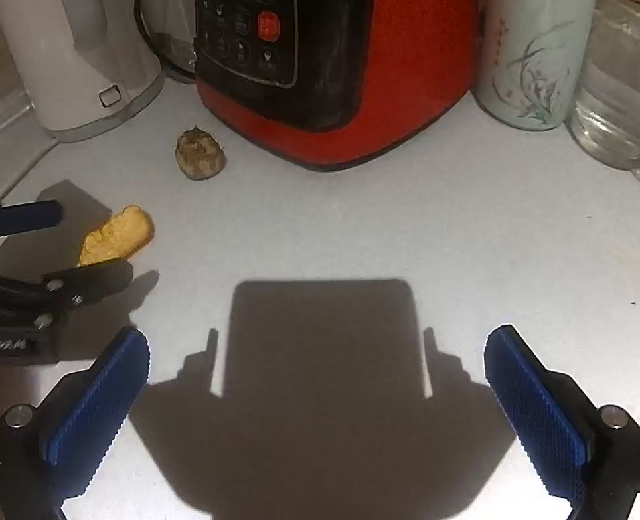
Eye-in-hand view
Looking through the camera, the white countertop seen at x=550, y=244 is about 0.225 m away.
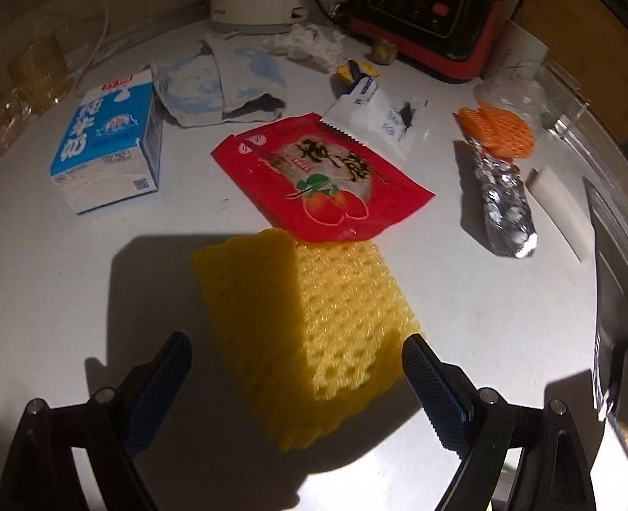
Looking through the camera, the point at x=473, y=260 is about 0.165 m away.
